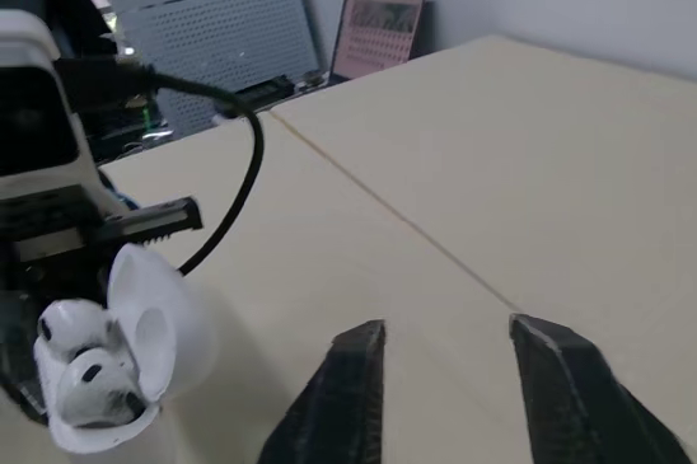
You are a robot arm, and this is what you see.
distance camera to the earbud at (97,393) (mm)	112
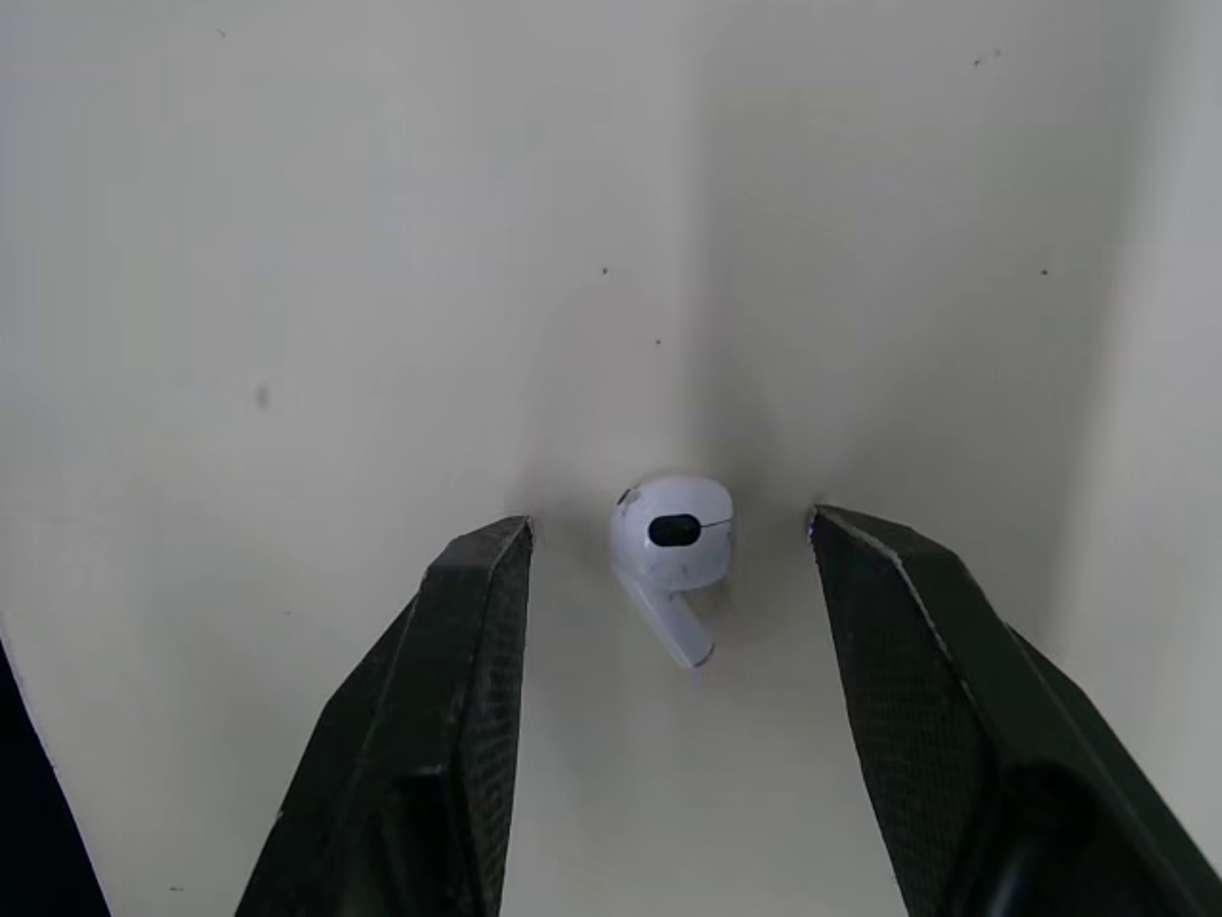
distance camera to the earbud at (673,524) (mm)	100
